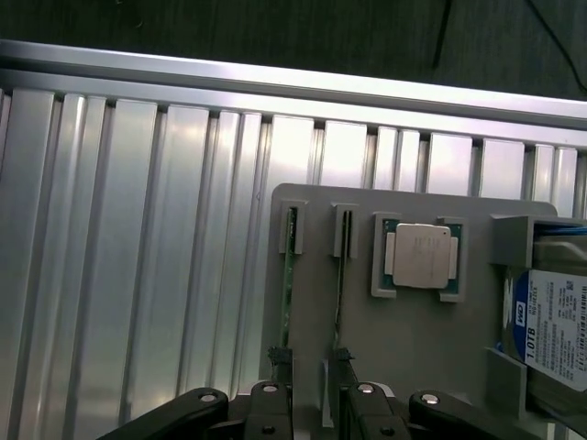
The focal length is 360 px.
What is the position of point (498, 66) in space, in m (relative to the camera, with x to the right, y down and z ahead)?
(0.659, -0.506, 1.144)

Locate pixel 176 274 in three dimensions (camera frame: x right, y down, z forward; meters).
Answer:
(-0.084, 0.036, 0.261)

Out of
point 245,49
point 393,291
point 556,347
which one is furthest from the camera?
point 245,49

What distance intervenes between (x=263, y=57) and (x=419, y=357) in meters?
1.085

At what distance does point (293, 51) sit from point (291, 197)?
1015 millimetres

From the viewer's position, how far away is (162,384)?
10.13 inches

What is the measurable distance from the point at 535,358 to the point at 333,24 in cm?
117.2

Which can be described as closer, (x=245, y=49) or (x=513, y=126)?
(x=513, y=126)

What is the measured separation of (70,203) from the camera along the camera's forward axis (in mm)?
264

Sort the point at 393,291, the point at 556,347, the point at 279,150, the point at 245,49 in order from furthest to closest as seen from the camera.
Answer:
the point at 245,49, the point at 279,150, the point at 393,291, the point at 556,347

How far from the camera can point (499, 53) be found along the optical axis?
3.765 feet

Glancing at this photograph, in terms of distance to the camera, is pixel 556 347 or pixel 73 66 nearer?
pixel 556 347

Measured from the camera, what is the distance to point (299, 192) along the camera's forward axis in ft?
0.856

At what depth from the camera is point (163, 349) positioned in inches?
10.17

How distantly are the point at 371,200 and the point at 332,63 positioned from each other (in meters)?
1.000

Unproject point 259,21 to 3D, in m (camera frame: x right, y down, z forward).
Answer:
(-0.107, -0.643, 1.136)

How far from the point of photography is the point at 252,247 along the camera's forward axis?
264mm

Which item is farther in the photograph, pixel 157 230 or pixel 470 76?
pixel 470 76

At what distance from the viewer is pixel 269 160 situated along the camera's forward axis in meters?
0.268

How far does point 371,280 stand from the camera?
0.255m

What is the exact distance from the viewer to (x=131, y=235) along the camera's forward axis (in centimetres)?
26.2

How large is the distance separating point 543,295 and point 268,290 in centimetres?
17.2

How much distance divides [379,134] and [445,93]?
2.36 inches
